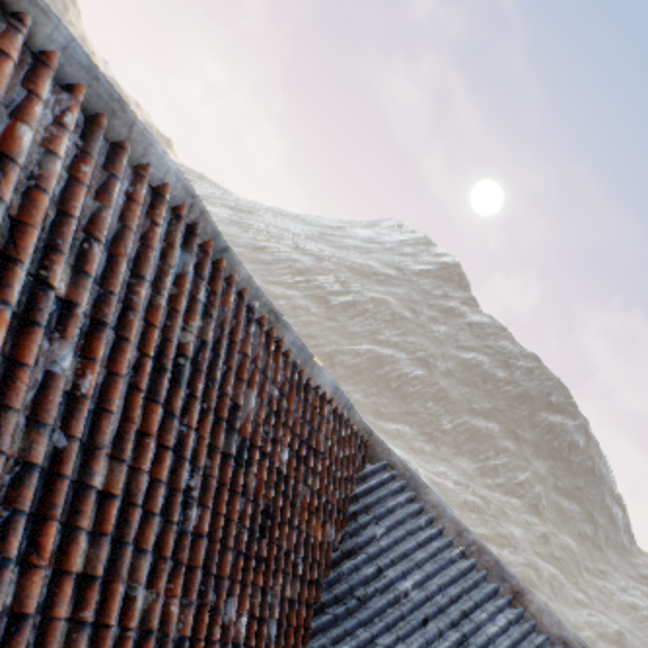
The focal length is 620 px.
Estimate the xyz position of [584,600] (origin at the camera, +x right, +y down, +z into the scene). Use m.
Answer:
(32.11, 34.09, 68.65)

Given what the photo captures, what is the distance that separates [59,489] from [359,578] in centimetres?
389

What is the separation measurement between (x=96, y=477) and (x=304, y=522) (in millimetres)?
2823

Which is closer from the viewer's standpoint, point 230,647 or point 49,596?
point 49,596

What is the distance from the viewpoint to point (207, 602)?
4.20 metres

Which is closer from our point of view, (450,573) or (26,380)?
(26,380)

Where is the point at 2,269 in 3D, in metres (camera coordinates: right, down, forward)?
(-1.41, -0.20, 3.20)

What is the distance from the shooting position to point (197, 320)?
4542 millimetres

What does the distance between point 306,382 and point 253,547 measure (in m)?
1.95

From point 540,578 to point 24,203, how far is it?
232 ft

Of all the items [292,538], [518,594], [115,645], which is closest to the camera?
[115,645]

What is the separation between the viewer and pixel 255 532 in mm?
4950

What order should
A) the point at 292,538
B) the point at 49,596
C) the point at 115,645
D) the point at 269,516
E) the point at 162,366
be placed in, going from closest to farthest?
1. the point at 49,596
2. the point at 115,645
3. the point at 162,366
4. the point at 269,516
5. the point at 292,538

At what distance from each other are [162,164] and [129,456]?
183 cm

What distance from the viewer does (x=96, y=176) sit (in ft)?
12.9

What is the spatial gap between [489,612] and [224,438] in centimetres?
355

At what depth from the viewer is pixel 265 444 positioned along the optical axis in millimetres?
5328

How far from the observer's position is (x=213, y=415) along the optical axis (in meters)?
4.69

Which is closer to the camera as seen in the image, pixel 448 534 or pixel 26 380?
pixel 26 380

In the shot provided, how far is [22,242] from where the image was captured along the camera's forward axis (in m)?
3.30

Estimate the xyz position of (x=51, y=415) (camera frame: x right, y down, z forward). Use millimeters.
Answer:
(-1288, 475, 3245)

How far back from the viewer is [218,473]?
15.2ft

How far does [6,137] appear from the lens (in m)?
3.36
